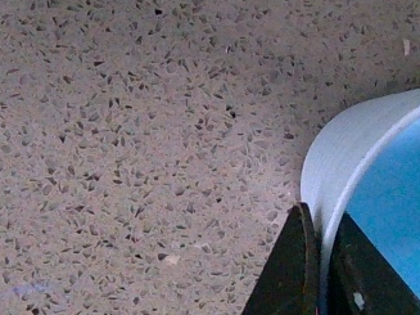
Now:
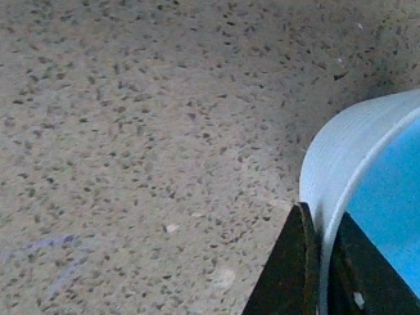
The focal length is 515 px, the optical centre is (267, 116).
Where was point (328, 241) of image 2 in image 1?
on the gripper
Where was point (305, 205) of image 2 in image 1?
on the gripper
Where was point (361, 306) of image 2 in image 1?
on the gripper
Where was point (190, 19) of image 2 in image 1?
out of view
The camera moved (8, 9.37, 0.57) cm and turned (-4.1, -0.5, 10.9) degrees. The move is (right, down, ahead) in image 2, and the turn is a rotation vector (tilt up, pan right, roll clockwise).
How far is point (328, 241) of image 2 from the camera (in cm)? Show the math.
In image 1: it moves with the camera, so can't triangulate
Depth: about 8.6 cm
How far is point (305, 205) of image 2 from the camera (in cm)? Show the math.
In image 1: it moves with the camera, so can't triangulate
Depth: about 10.0 cm
